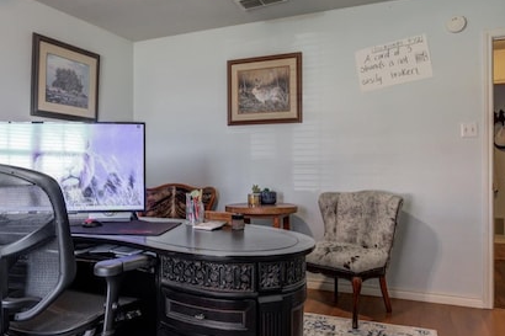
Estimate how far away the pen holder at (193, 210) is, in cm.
204.9
